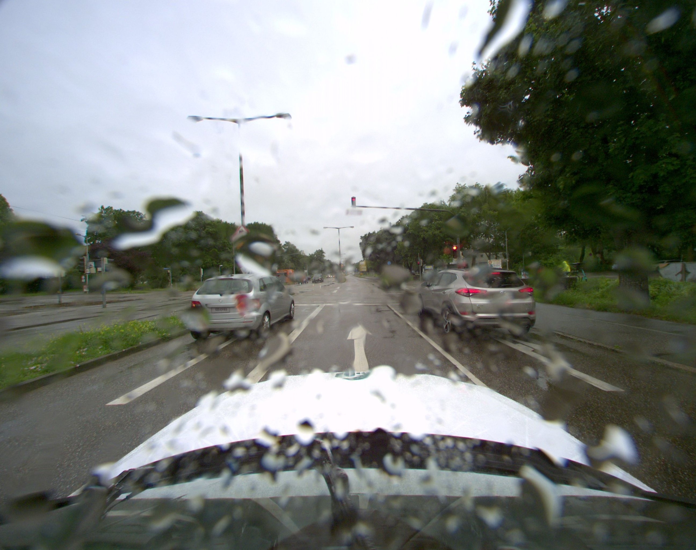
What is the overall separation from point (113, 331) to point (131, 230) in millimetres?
78923

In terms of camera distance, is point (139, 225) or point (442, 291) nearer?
point (442, 291)

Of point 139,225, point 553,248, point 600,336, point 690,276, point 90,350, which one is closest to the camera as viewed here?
point 90,350

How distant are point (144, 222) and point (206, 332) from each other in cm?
8154

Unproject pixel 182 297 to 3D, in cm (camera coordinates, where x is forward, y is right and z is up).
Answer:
(594, -388, -54)

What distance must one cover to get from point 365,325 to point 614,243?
8.56 m

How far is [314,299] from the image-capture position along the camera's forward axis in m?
15.6

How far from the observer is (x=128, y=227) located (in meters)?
64.6

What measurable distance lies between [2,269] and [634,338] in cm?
6823

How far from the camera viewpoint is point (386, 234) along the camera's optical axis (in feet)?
181

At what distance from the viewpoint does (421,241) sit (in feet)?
163

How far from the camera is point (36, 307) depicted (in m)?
20.7

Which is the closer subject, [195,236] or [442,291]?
[442,291]

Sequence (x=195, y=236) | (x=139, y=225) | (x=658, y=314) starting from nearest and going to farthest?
(x=658, y=314) < (x=195, y=236) < (x=139, y=225)

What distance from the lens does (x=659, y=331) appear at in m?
5.80

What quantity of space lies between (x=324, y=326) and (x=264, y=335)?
188cm

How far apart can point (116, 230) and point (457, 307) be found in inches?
3314

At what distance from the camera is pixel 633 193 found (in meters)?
7.20

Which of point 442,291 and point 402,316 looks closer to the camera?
point 442,291

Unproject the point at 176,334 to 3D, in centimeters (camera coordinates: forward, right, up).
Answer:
(666, -452, -155)

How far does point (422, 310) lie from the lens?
8.86 meters

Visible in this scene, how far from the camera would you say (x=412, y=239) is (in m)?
51.2

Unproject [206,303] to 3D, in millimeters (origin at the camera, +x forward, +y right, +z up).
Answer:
(6025, -3390, -693)
